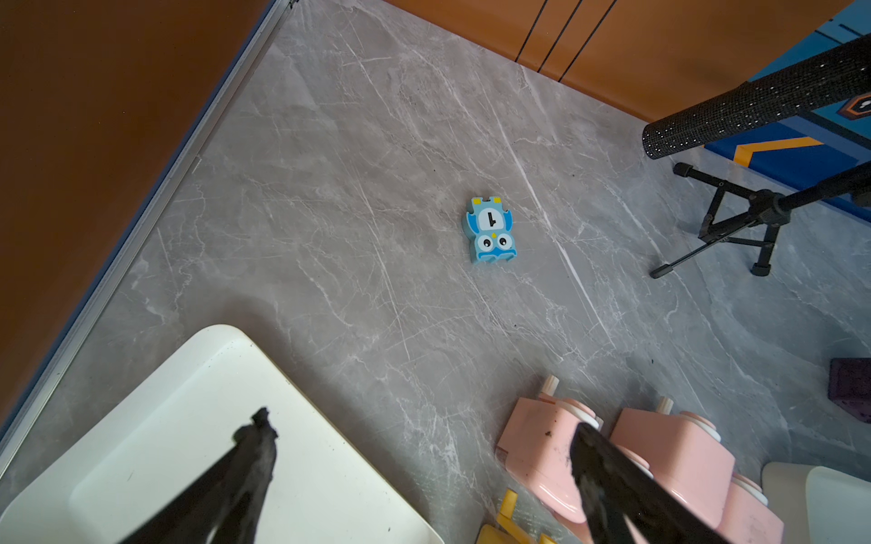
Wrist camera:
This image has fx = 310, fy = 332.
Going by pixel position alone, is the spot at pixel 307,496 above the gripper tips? No.
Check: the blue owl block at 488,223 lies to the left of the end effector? no
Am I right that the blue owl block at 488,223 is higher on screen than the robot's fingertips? Yes.
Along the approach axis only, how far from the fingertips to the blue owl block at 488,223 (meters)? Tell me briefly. About 0.262 metres along the axis.
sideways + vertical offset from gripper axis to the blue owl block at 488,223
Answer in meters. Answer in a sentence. Move the gripper 0.068 metres to the right and 0.024 metres down.
